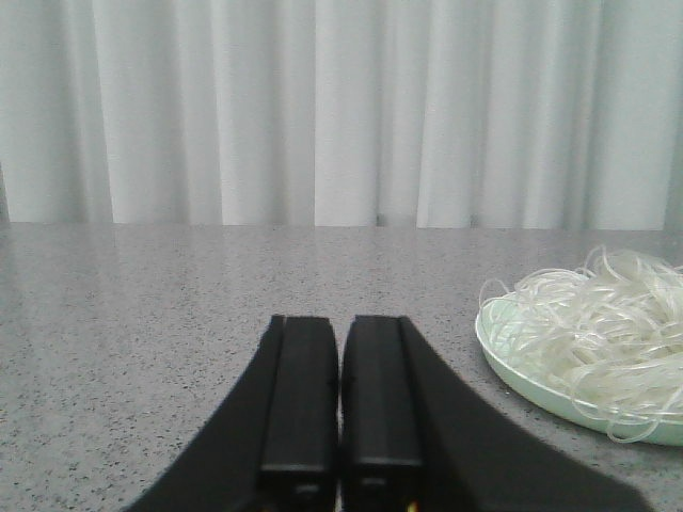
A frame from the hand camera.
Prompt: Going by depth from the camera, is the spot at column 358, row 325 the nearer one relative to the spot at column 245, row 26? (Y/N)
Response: Y

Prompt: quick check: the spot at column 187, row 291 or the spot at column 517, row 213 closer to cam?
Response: spot at column 187, row 291

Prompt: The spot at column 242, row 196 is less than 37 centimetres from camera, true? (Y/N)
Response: N

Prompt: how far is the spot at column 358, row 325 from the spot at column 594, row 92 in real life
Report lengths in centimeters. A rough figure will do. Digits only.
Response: 71

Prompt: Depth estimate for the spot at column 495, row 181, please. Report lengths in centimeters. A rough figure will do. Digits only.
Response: 73

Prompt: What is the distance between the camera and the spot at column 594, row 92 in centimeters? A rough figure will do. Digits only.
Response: 70

